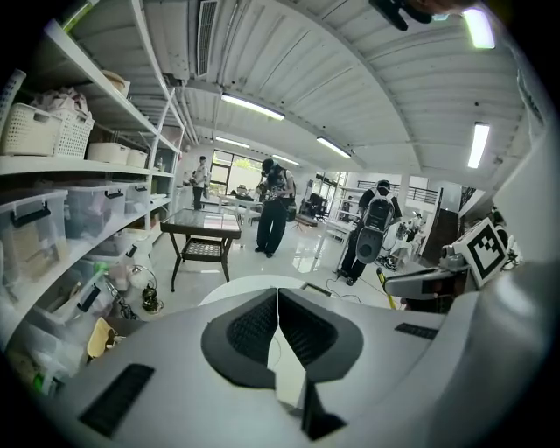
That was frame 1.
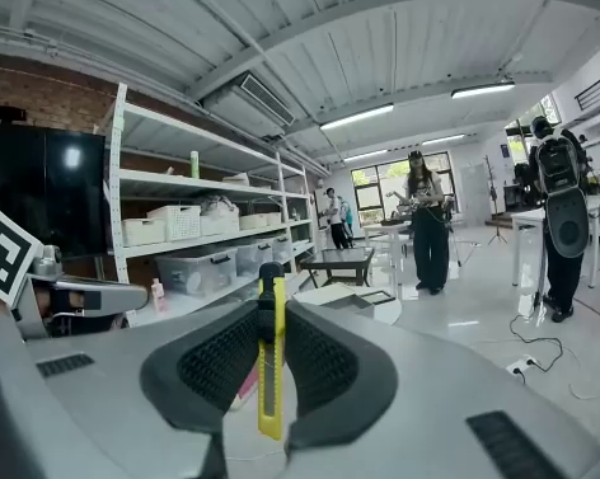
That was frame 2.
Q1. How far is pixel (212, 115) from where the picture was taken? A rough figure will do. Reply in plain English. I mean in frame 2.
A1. I'd say 2.0 metres.

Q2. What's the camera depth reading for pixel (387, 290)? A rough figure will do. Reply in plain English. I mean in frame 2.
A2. Pixel (387, 290) sits about 2.5 metres away.

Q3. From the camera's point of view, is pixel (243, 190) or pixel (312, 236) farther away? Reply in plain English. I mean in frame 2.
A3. Pixel (312, 236), I'd say.

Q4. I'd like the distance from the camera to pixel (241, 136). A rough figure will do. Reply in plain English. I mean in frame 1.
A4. The camera is 3.7 metres from pixel (241, 136).

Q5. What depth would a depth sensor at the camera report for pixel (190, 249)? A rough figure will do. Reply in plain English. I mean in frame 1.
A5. The camera is 1.1 metres from pixel (190, 249).

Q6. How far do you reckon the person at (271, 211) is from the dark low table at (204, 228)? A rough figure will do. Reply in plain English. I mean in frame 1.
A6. Estimated: 1.3 metres.

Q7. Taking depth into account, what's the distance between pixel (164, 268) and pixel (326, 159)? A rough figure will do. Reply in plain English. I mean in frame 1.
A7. It comes to 5.5 metres.

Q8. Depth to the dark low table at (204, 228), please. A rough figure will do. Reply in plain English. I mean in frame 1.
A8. That's 0.9 metres.

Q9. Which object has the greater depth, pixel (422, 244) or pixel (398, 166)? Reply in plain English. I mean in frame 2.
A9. Pixel (398, 166) lies farther out.

